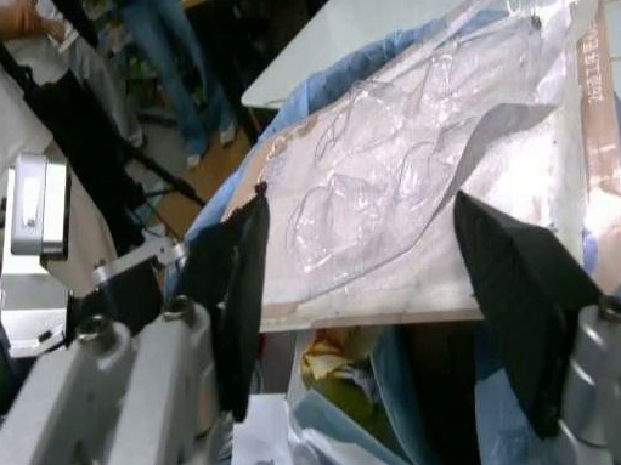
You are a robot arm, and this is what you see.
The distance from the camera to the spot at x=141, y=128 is 3.15m.
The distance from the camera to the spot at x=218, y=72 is 2.10m.
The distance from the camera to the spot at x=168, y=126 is 3.11m.
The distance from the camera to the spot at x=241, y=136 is 2.42m.
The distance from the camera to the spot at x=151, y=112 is 3.27m.
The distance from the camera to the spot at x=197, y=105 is 2.43m.
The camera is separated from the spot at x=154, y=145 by 3.03m.
